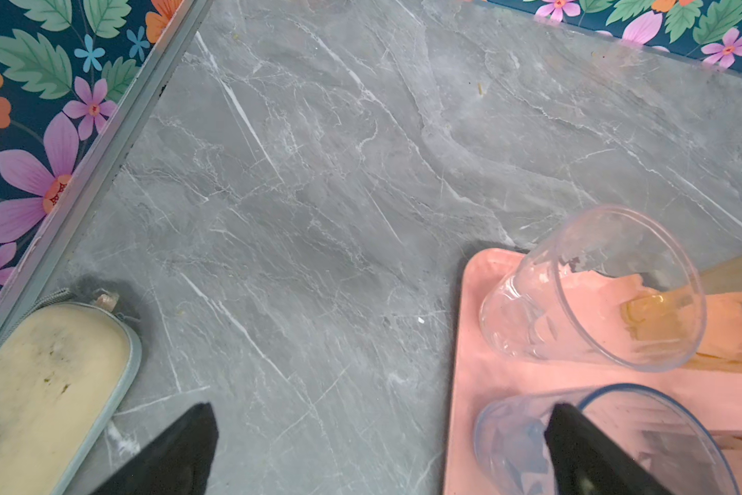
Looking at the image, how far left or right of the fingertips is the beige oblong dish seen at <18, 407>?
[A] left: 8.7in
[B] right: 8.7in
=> A
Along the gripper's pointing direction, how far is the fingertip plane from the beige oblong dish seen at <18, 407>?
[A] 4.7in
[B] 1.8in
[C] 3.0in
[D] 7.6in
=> C
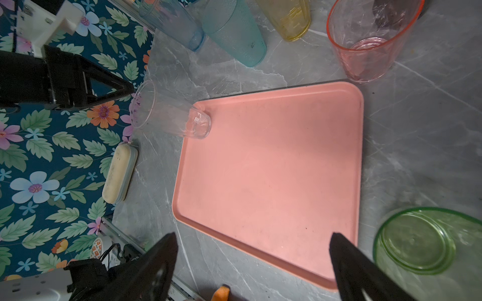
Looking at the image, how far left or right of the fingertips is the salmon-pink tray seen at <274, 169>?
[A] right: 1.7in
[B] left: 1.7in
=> A
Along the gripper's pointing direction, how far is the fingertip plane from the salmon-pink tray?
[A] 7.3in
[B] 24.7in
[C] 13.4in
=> A
